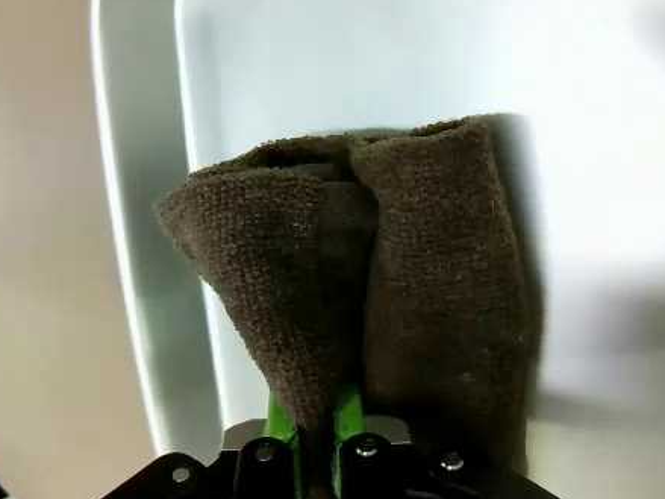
Prompt: What distance separates the surface at x=237, y=473 from the surface at x=385, y=116 (centimetres)? No need to be exact.
Response: 9 centimeters

Prompt: Is the surface at x=190, y=64 set back farther from the camera than the surface at x=237, y=473?
Response: Yes

Prompt: Identify the one closer to the camera: the surface at x=385, y=116 or the surface at x=70, y=328.
Response: The surface at x=385, y=116

Prompt: camera distance: the surface at x=544, y=493 less than the surface at x=609, y=308?
Response: Yes

Prompt: Please determine how far apart the surface at x=544, y=493 and the surface at x=190, y=64 are. (in centimetres) No need to be exact.
Response: 16 centimeters

Prompt: what is distance of the surface at x=32, y=105 to the camera
(in centimetres) No need to be exact.
Response: 25 centimeters

